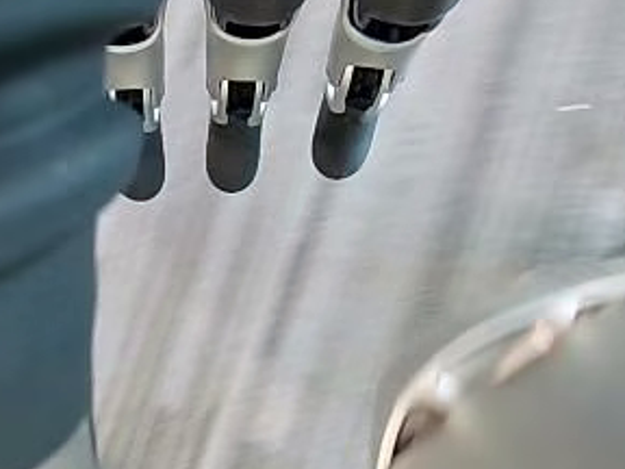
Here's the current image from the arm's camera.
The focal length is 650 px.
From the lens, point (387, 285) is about 58.5 centimetres away.
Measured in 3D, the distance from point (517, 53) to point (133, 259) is 38.7 centimetres.
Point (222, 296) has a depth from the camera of 60.9 centimetres.
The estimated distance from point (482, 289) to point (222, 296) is 22.3 centimetres.
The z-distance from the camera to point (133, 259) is 62.9 centimetres.
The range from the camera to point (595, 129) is 57.4 centimetres.
